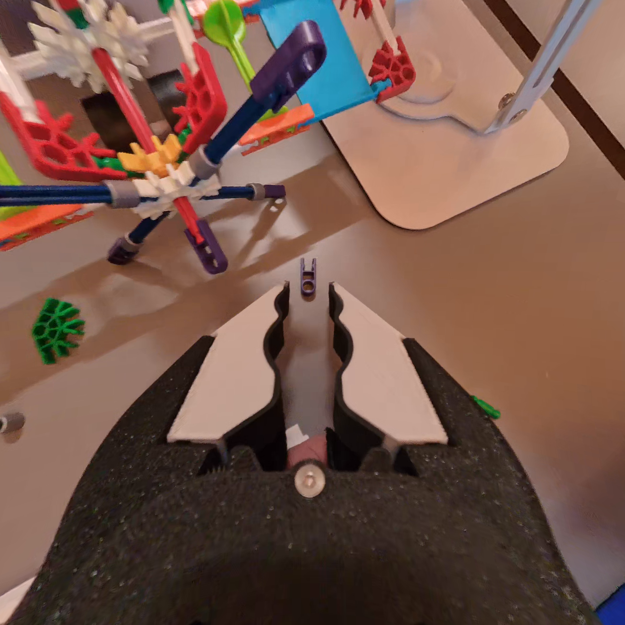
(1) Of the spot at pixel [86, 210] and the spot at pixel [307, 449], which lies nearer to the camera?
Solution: spot at pixel [86, 210]
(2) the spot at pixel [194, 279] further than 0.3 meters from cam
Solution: No
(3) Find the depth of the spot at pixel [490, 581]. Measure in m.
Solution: 0.040
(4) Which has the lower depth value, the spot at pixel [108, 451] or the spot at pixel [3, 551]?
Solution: spot at pixel [108, 451]
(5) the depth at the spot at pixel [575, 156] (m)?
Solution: 0.202
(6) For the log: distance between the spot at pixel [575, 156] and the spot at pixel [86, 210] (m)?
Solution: 0.320
